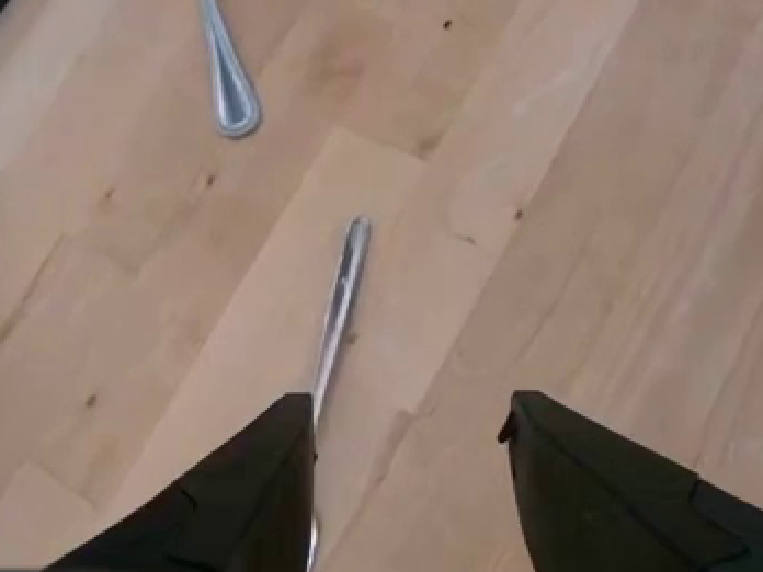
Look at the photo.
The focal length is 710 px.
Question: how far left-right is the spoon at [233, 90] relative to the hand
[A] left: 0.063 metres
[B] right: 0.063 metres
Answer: [A]

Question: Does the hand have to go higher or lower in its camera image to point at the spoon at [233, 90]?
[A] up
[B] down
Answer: [A]

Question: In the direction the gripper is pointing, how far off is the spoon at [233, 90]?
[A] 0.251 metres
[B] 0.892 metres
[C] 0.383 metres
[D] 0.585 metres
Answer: [A]

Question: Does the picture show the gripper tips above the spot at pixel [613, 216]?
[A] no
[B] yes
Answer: [A]

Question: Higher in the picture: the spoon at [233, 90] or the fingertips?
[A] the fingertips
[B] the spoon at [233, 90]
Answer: [B]

